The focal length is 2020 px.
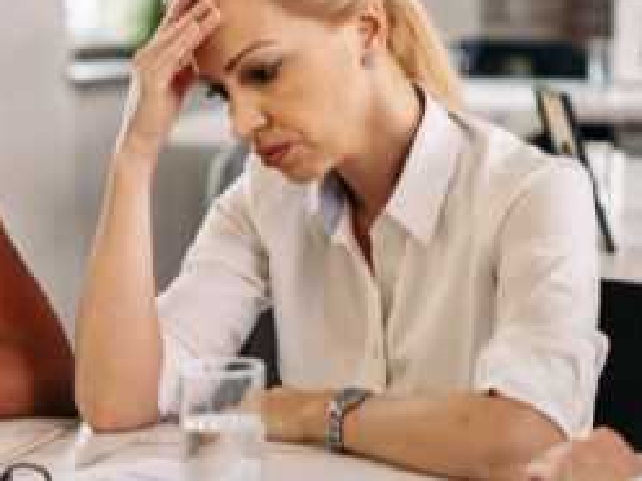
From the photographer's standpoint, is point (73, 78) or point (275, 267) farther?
point (73, 78)

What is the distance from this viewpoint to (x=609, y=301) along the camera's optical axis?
240 centimetres

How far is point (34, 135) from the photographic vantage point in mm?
5150

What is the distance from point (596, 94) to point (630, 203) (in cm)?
163

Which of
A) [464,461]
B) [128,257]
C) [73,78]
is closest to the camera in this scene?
[464,461]

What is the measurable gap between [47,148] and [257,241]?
294 centimetres

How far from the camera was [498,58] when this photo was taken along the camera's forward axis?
600 cm

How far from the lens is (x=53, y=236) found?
5.24 metres

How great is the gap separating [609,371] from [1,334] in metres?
0.72

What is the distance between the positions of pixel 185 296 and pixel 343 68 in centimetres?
34

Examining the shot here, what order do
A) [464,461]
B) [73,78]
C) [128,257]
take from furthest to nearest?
[73,78]
[128,257]
[464,461]

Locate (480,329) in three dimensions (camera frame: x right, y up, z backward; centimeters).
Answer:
(17, -10, -216)

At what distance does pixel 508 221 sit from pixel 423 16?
0.30 meters

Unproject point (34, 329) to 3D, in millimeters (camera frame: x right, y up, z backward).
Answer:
(-316, -99, -2218)

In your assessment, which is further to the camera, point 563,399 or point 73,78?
point 73,78

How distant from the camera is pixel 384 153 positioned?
7.27 feet

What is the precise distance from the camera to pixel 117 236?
2.18m

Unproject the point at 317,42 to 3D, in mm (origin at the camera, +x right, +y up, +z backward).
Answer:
(-4, 210, -2144)

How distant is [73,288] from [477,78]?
4.56ft

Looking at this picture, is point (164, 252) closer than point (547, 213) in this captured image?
No

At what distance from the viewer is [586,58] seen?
235 inches

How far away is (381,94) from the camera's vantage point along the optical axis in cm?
220

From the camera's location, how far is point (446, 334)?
7.19ft
